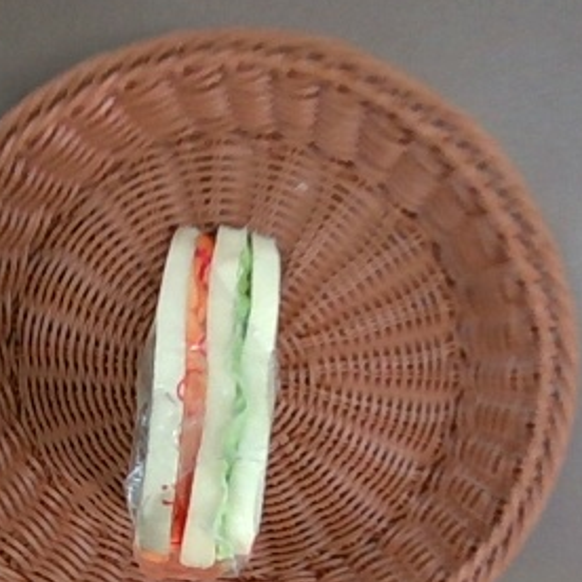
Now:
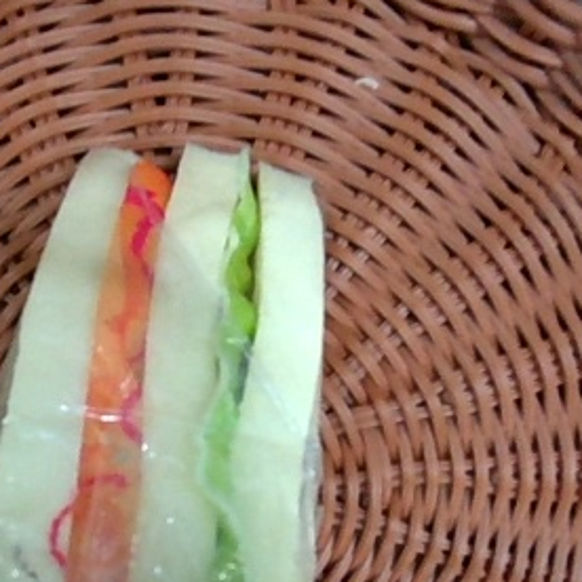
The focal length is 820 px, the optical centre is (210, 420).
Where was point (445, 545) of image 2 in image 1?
[347, 400]
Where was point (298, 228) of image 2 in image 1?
[268, 264]
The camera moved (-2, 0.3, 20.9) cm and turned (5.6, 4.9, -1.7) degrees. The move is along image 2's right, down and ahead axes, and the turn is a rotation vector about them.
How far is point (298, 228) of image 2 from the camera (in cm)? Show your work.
Same point in image 1: (268, 264)
Lens distortion: small
Without the rotation = (268, 264) rotated by (-5.6, -4.9, 1.7) degrees = (201, 347)
Parallax in y = 347 - 228 = 119 px
Pixels from centre = 347 - 420 = -73 px
Depth = (focal length * move down - pixels from centre * move ahead) / parallax = (820 * 0.3 - (-73) * 20.9) / 119 = (246 - (-1525.7)) / 119 = 1771.7 / 119 = 14.9 cm
